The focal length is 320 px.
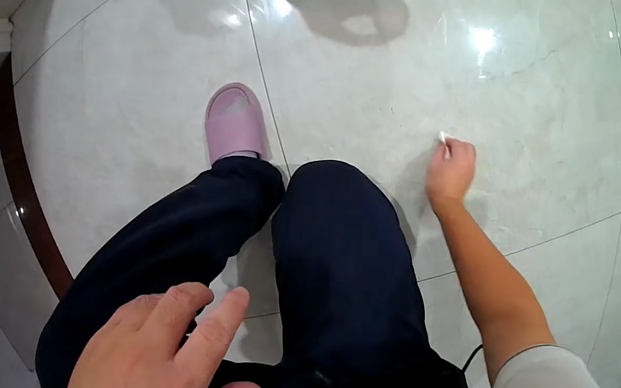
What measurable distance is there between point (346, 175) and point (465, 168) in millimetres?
209

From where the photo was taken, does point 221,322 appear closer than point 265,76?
Yes

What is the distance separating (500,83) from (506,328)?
1.453ft

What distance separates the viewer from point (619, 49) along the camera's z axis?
1.372 ft

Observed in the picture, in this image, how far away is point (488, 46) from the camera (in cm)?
48.1

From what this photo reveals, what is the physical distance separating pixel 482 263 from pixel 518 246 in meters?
0.339

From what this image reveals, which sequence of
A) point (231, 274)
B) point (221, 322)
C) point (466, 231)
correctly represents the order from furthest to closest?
point (231, 274), point (466, 231), point (221, 322)

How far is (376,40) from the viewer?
1.660 feet

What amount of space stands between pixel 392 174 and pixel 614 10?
0.675m

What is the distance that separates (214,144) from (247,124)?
7.3 cm

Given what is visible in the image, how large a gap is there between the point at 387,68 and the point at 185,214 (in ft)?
1.317

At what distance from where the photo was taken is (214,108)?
1.806ft

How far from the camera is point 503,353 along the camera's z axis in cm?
29.1

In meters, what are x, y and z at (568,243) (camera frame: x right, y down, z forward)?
(0.619, 0.124, 0.591)

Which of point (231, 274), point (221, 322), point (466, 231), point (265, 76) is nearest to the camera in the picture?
point (221, 322)

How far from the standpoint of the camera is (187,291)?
0.183 m

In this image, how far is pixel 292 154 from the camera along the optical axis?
58.8 cm

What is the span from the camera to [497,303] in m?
0.326

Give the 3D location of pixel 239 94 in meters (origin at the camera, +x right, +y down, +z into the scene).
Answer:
(-0.131, -0.171, 0.539)

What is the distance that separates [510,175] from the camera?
561mm

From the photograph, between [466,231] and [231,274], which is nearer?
[466,231]

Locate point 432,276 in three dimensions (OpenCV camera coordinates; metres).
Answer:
(0.256, 0.180, 0.638)
